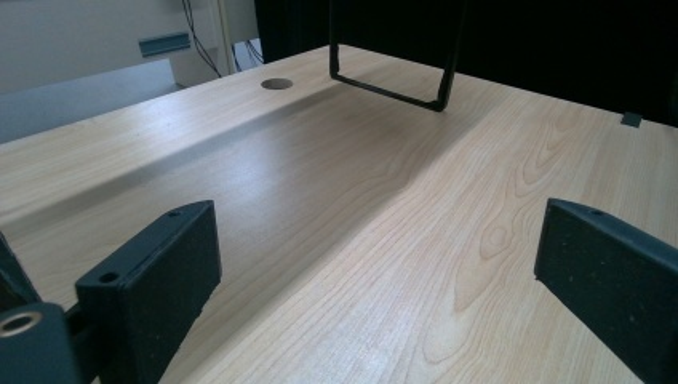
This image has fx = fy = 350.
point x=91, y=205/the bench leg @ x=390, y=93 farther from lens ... The bench leg @ x=390, y=93
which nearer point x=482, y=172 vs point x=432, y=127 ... Point x=482, y=172
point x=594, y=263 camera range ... 80 mm
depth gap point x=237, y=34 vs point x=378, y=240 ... 1445 mm
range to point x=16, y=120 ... 1712 mm
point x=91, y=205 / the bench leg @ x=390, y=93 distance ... 406 mm
